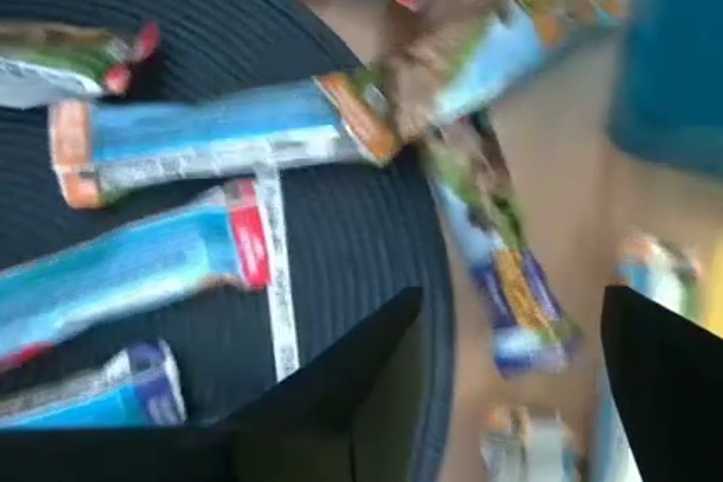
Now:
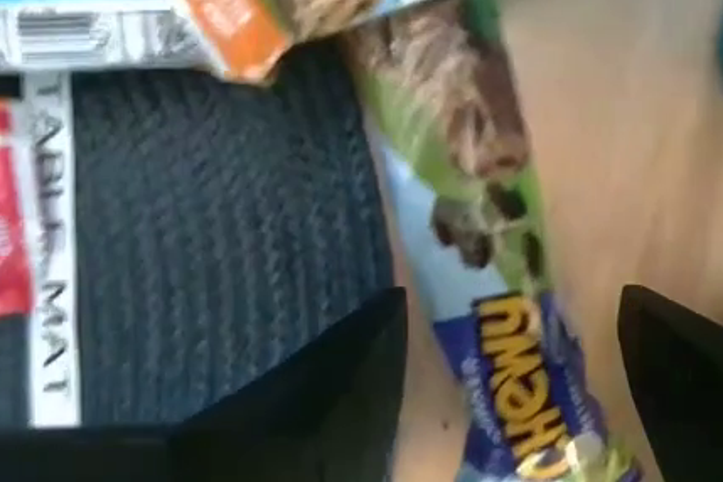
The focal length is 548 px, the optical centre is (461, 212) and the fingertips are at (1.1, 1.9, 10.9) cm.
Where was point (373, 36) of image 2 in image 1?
[434, 142]
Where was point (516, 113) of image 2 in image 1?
[503, 164]
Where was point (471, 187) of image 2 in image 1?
[483, 198]
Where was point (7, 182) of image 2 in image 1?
[258, 221]
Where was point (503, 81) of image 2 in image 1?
[495, 149]
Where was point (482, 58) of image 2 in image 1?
[484, 139]
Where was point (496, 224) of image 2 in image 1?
[496, 215]
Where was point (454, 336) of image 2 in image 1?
[481, 275]
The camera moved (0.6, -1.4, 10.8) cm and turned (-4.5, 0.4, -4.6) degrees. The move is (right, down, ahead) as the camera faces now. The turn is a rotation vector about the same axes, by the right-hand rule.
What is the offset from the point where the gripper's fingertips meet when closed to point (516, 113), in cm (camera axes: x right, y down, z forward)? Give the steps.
In image 1: (503, 164)
Lens distortion: small, but the shift is too small to rely on once the turn is undone
Depth by eye ≈ 10.6 cm
Right of the camera = (x - centre x) × depth / focal length = (516 - 461) × 10.6 / 548 = 1.1 cm
Down from the camera = (y - centre y) × depth / focal length = (113 - 212) × 10.6 / 548 = -1.9 cm
From the fingertips = (right, down, depth) - fingertips = (1.1, -1.9, 10.6) - (1.1, 1.9, 10.9) = (0.0, -3.8, -0.3) cm
Would the fingertips close on that exact spot? no
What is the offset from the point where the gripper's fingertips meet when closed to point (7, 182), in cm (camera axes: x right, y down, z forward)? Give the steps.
In image 1: (258, 221)
Lens distortion: small
Without the rotation = (258, 221) rotated by (4.5, -0.4, 4.6) degrees = (255, 161)
Parallax in x = 255 - 7 = 248 px
Pixels from centre = 255 - 461 = -206 px
Depth = (focal length × move right - pixels from centre × move ahead) / parallax = (548 × 0.6 - (-206) × 10.8) / 248 = (328.8 - (-2224.8)) / 248 = 2553.6 / 248 = 10.3 cm
Right of the camera ≈ -8.7 cm
Down from the camera ≈ -0.6 cm
From the fingertips = (right, down, depth) - fingertips = (-8.7, -0.6, 10.3) - (1.1, 1.9, 10.9) = (-9.8, -2.5, -0.6) cm
Would the fingertips close on that exact spot? no
